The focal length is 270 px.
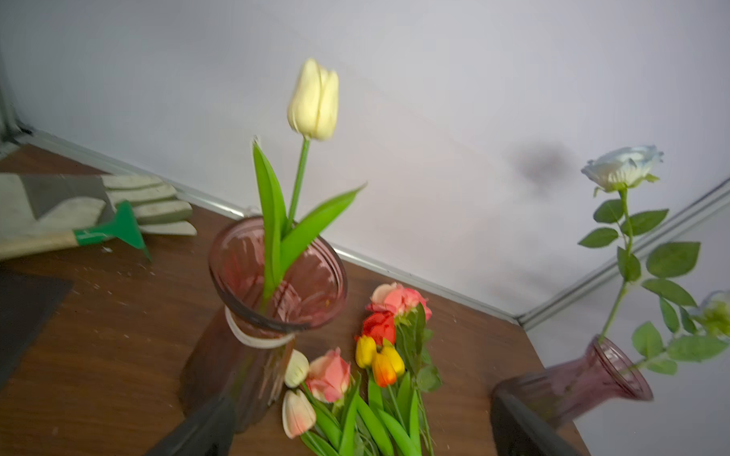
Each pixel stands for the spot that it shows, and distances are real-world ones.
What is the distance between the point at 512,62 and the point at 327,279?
406 mm

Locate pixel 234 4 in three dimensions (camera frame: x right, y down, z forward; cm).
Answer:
(-16.5, -26.2, 35.7)

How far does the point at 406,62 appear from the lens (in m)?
0.402

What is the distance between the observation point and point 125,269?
0.340m

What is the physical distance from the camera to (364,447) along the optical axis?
31.9 centimetres

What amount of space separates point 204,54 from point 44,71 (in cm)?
23.0

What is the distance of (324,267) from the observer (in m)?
0.225

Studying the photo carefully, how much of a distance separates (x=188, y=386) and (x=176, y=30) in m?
0.413

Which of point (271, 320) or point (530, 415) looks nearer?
point (530, 415)

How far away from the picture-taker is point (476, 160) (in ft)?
1.625

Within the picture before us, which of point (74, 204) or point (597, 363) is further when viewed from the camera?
point (597, 363)

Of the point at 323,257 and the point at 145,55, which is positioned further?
the point at 145,55

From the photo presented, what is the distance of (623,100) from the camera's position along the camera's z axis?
1.492 feet

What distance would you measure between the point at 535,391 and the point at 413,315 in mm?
251

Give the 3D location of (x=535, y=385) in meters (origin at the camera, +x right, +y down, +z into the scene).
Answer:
(0.305, 0.264, 0.469)

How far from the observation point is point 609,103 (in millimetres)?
456

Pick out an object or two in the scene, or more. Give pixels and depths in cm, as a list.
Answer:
- work glove (80, 204): 35.6 cm
- ribboned vase (243, 364): 21.3 cm
- green hand rake (120, 230): 33.3 cm

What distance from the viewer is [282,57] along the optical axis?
1.285ft
